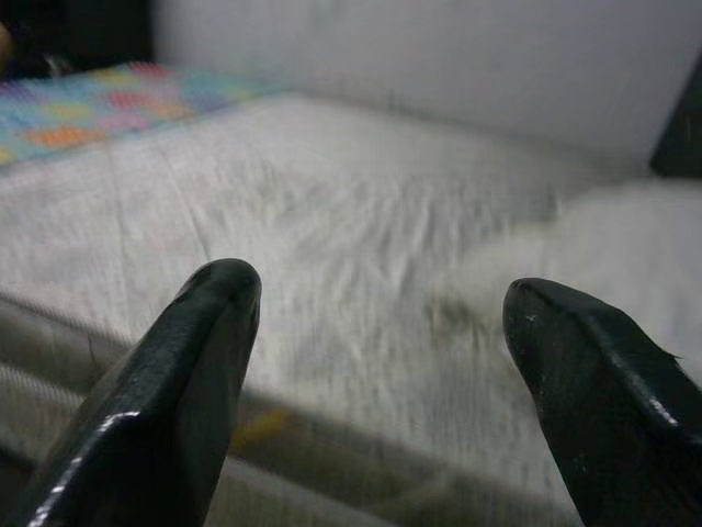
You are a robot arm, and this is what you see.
Prompt: How much distance separates the camera from the spot at column 4, row 188?
A) 0.372 m
B) 0.214 m
C) 0.647 m
Response: C

Prompt: How much distance separates the camera from the spot at column 18, row 315?
A) 0.429 m
B) 0.207 m
Response: A

Prompt: how about the spot at column 12, row 427, is it farther than 1 m from the camera
A) Yes
B) No
Response: B

Prompt: Quick one: the spot at column 227, row 171 nearer the lens than the spot at column 177, row 374?
A) No
B) Yes
Response: A

Prompt: Can you tell if the spot at column 455, row 374 is closer to the camera than the spot at column 308, row 232?
A) No
B) Yes
Response: B

Prompt: Give me the direct distance from the spot at column 12, row 427 to the spot at column 227, row 171.
A) 0.240 m
B) 0.500 m
Response: B

Prompt: If you measured straight from the spot at column 455, row 374 to the spot at column 18, row 315 with a ruler, what would you get?
A) 0.865 m
B) 3.525 m
C) 1.746 m
D) 0.428 m
Response: D

